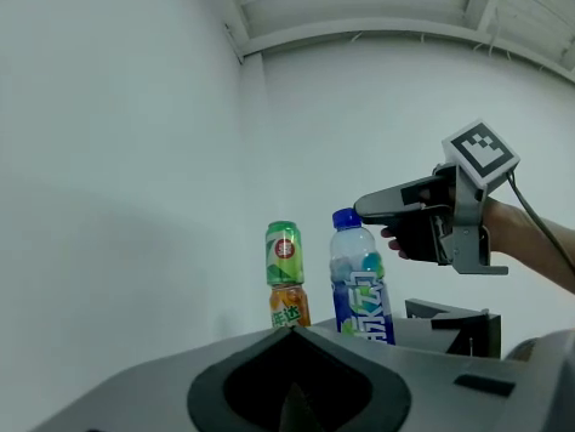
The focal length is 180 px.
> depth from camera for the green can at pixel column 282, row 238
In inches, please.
11.8 in
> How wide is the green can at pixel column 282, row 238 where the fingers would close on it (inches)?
2.2 in
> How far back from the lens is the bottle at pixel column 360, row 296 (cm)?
19.1 cm
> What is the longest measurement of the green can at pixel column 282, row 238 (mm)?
103 mm
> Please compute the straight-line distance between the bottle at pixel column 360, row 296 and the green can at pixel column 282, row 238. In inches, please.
6.1 in
